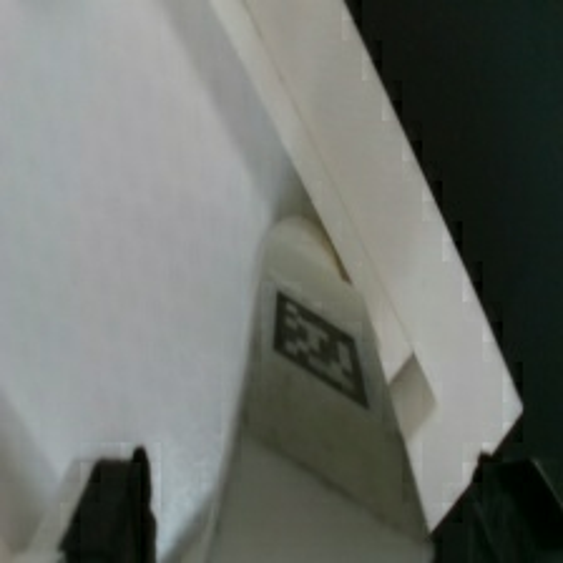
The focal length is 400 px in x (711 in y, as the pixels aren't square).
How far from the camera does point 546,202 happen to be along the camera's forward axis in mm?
143

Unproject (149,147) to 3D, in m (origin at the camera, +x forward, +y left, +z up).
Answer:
(0.142, 0.049, 0.026)

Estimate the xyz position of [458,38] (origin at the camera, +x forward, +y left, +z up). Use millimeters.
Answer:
(136, -59, 46)

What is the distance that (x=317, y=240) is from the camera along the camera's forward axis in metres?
0.131

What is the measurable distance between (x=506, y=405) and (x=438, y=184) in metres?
0.047

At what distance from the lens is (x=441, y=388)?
126 millimetres

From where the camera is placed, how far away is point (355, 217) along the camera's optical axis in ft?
0.387

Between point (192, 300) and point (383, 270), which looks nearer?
point (383, 270)

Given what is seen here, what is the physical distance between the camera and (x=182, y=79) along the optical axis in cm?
13.8

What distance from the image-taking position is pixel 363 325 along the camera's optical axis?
107 millimetres

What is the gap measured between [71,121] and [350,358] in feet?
0.366

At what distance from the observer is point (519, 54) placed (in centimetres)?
13.6

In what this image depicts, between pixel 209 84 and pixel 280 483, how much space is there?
9.7 centimetres

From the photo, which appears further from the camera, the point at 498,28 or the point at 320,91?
the point at 498,28

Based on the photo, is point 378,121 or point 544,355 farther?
point 544,355

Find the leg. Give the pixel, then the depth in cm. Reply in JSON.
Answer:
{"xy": [327, 353], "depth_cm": 9.1}

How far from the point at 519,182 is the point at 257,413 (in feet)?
0.387

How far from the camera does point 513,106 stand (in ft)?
0.454
